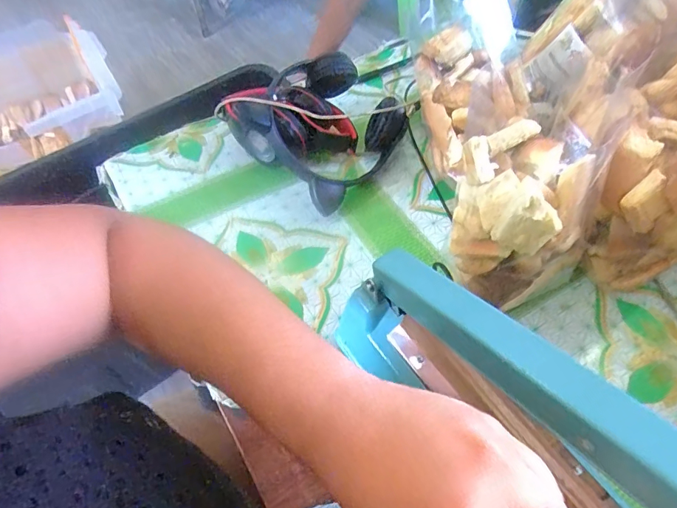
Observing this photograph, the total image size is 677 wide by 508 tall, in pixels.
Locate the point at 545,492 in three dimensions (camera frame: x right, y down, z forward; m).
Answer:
(0.075, 0.087, 0.165)

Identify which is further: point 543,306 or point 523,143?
point 543,306

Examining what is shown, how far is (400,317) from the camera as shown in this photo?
366mm

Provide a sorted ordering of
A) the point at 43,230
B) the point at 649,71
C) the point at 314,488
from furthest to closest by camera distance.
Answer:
the point at 649,71
the point at 314,488
the point at 43,230

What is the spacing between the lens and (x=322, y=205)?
56.7cm

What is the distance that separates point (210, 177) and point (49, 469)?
453mm

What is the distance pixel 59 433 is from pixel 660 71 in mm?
569

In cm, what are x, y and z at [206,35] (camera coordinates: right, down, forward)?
(-55.3, -91.6, 189.9)

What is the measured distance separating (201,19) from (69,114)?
1.101 meters

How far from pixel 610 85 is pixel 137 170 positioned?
0.558 meters

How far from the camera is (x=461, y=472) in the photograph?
0.157 metres

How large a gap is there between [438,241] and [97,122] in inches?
35.16

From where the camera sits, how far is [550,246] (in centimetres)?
37.7

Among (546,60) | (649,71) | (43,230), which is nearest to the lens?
(43,230)

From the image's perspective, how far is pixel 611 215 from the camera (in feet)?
1.333

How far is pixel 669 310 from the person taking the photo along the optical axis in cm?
45.1

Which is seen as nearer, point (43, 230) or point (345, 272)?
point (43, 230)

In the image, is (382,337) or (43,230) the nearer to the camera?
(43,230)

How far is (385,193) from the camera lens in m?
0.562

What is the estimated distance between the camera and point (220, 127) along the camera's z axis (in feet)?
2.094

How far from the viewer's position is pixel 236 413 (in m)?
0.401

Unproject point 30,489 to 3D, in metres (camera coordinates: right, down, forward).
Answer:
(-0.114, 0.087, 0.168)

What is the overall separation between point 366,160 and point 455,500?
19.13 inches
